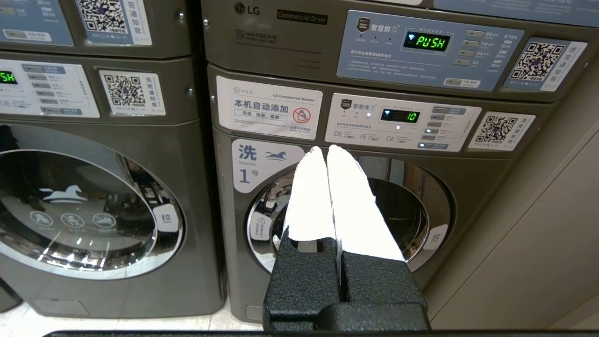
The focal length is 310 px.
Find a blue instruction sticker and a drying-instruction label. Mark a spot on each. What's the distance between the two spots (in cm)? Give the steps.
Blue instruction sticker: at (115, 19), depth ≈ 47.4 cm
Drying-instruction label: at (267, 109), depth ≈ 56.0 cm
Offset in the image plane ≈ 26.1 cm
Depth offset = 56.0 - 47.4 = 8.6 cm
Total distance = √(offset in the image plane² + depth offset²) = √(26.1² + 8.6²) = 27.5 cm
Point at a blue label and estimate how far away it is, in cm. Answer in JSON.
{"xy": [32, 18], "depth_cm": 45.8}
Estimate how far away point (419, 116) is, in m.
0.56
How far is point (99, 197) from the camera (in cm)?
72.9
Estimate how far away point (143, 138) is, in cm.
62.2
